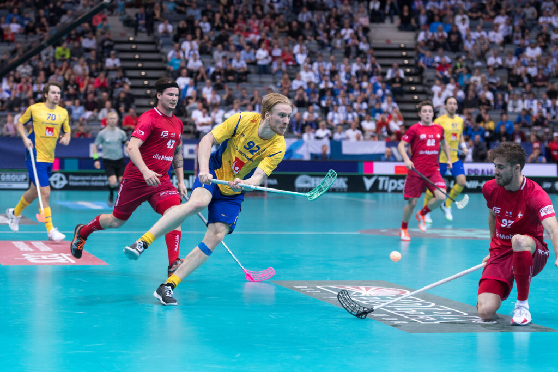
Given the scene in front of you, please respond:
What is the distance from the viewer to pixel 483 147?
45.3 meters

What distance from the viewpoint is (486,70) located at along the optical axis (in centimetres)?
5328

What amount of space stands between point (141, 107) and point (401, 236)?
2757 centimetres

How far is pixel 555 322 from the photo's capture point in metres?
11.7

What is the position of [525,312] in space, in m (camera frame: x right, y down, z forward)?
(1.90, 0.98, 11.39)

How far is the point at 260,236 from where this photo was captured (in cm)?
2255

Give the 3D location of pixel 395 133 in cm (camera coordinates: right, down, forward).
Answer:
(355, -161, 4491)

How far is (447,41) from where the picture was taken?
181 feet

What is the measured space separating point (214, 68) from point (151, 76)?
11.6 ft

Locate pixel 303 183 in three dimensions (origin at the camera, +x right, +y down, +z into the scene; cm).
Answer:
(71, -6, 4216)

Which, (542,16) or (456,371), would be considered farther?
(542,16)

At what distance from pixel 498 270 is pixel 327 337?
2084 mm

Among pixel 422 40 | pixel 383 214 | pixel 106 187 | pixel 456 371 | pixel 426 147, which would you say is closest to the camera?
pixel 456 371

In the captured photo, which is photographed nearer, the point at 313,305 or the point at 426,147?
the point at 313,305

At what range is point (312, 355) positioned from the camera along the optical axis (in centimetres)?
952

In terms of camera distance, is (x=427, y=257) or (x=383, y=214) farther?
(x=383, y=214)

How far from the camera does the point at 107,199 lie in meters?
36.2

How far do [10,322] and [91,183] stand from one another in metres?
30.8

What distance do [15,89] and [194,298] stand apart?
31553 millimetres

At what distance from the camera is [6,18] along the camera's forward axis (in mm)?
50000

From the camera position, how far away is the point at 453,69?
53.5 metres

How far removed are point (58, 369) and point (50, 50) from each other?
3962cm

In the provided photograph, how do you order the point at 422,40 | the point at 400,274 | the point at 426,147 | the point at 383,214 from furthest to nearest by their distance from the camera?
1. the point at 422,40
2. the point at 383,214
3. the point at 426,147
4. the point at 400,274
